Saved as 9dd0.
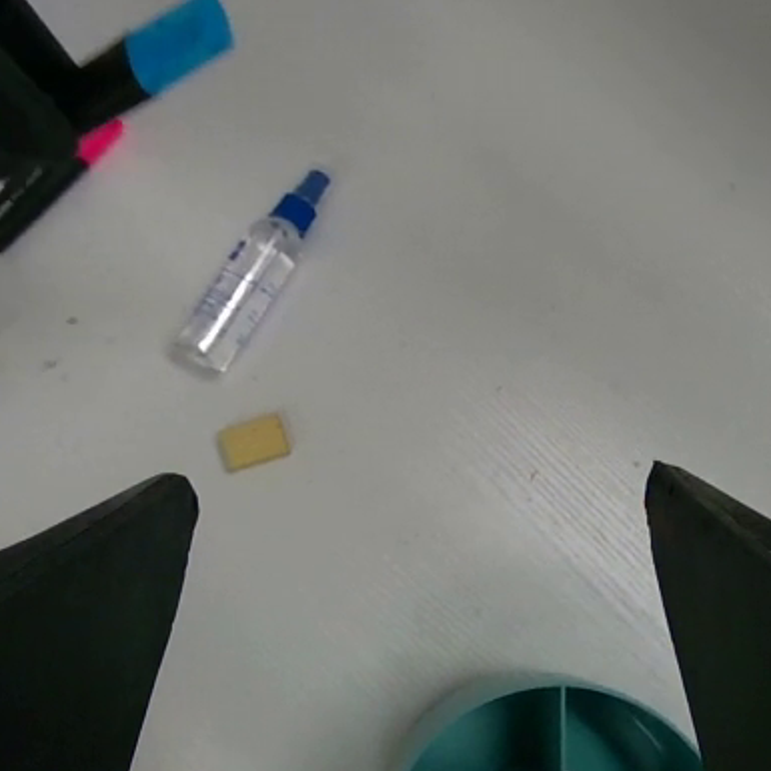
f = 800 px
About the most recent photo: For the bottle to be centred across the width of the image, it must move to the right.
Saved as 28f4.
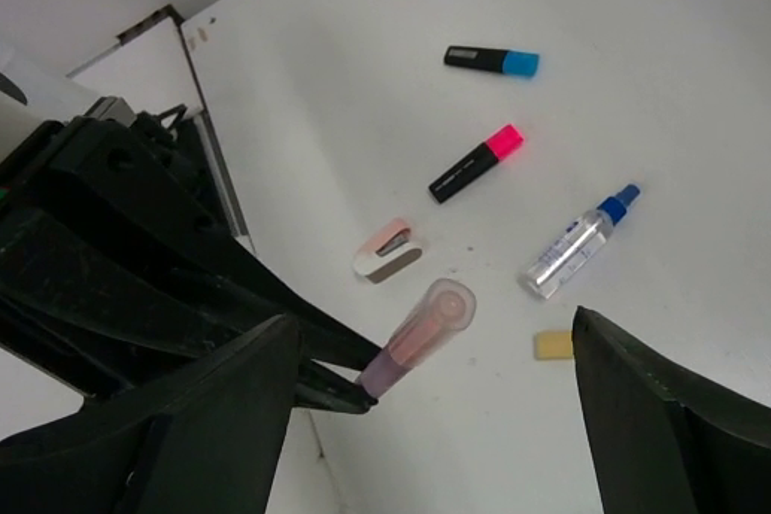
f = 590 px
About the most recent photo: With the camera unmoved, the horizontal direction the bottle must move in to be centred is left.
